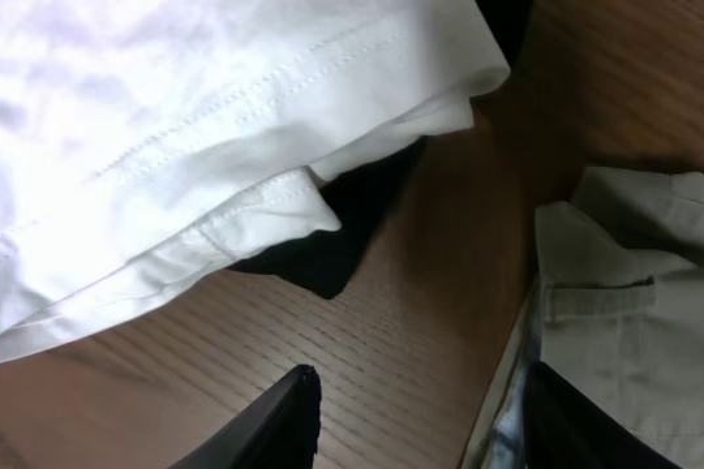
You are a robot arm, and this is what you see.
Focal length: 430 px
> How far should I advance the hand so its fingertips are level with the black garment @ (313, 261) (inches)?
about 3.1 inches
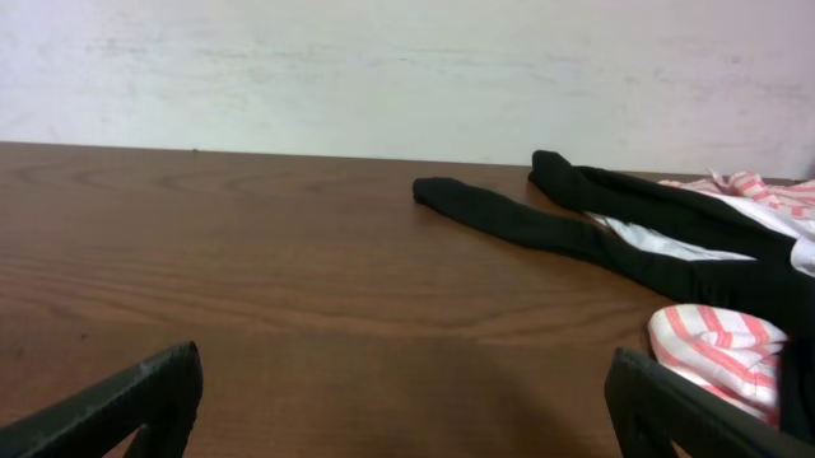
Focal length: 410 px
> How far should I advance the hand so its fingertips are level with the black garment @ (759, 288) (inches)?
about 7.8 inches
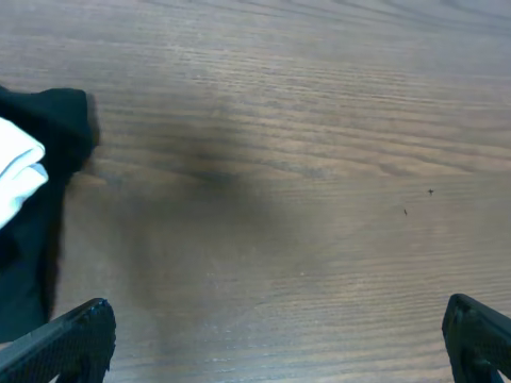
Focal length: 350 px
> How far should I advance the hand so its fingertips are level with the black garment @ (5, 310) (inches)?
about 3.0 inches
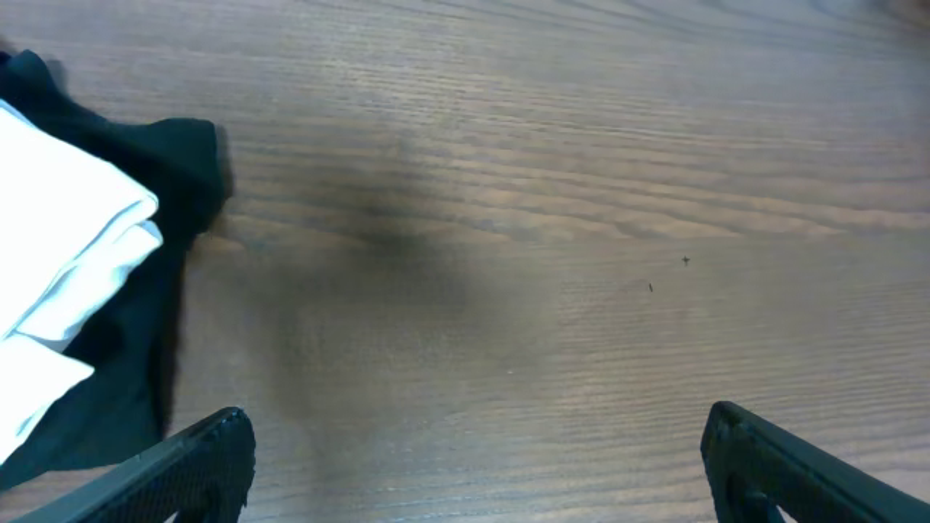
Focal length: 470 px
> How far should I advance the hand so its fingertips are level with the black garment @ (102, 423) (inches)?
about 3.0 inches
